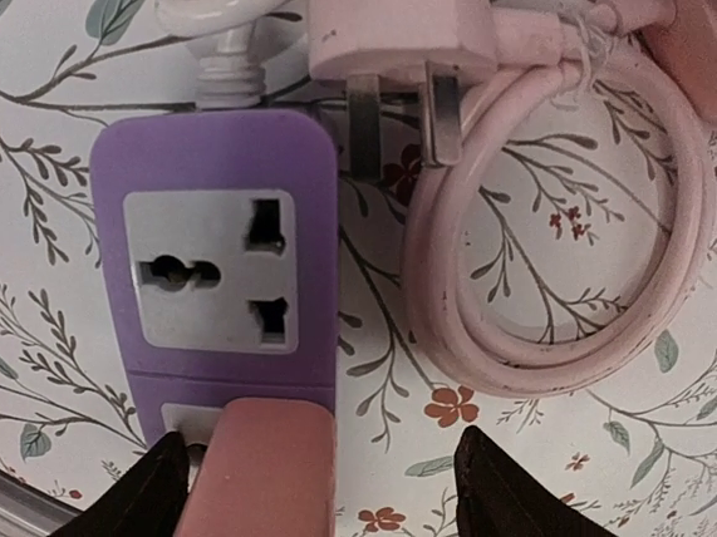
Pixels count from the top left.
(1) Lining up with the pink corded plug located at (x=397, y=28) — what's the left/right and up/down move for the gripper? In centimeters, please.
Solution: right by 1 centimetre and up by 9 centimetres
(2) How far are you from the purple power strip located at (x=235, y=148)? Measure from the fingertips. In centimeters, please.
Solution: about 7 centimetres
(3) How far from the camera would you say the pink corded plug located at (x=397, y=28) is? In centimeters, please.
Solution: about 6 centimetres
